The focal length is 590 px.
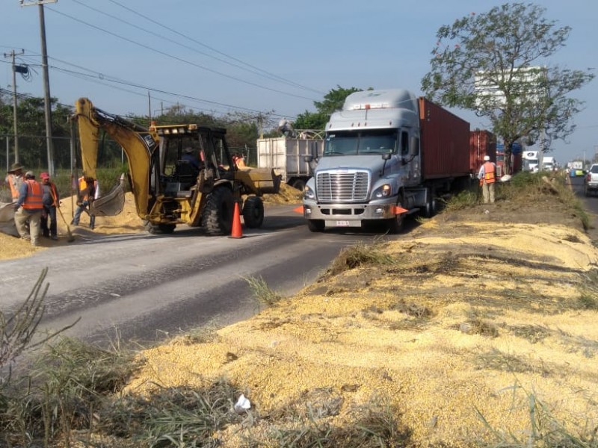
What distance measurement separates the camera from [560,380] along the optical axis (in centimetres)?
368

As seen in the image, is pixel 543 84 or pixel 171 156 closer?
pixel 171 156

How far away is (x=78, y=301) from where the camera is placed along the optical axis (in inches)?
304

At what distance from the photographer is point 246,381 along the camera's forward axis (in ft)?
12.7

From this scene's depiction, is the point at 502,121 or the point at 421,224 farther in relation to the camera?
the point at 502,121

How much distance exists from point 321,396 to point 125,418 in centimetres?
117

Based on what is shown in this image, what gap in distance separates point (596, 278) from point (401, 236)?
755 centimetres

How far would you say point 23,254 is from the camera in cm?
1148

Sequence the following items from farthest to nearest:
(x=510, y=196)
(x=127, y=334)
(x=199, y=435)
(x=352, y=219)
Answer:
(x=510, y=196) > (x=352, y=219) > (x=127, y=334) > (x=199, y=435)

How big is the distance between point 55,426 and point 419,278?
15.7 ft

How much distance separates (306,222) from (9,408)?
14.6 m

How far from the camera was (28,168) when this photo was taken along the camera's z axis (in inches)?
934

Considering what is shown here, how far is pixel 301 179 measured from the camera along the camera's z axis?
28.6m

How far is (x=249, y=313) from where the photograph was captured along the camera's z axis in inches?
279

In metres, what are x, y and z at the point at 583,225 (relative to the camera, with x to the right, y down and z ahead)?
(7.68, 0.03, 16.00)

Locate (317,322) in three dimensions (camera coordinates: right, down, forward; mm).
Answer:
(166, 890, 5367)

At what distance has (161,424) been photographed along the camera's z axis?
130 inches

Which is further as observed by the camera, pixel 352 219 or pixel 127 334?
pixel 352 219

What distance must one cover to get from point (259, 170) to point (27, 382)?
13.3m

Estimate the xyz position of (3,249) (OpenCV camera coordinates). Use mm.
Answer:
(-5711, 484, 11453)

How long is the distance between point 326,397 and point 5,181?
18.1 meters

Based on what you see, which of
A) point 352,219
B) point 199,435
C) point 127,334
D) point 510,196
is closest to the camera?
point 199,435

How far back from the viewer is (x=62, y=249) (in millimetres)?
12328
